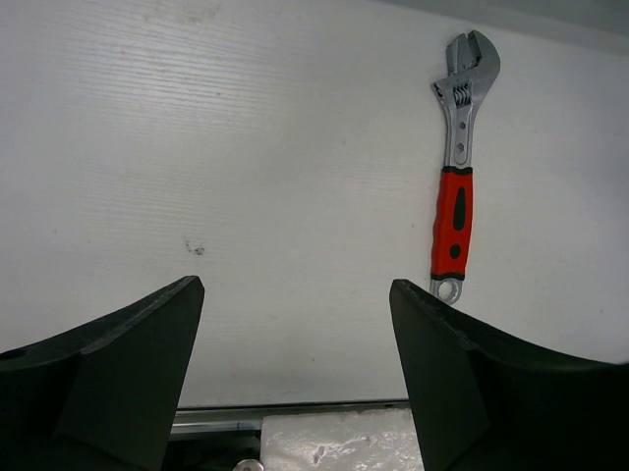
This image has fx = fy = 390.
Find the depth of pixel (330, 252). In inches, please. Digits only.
13.7
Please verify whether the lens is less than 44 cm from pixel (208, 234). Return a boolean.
true
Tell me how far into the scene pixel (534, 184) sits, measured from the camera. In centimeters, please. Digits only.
38.8
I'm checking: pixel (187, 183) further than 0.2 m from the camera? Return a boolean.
true
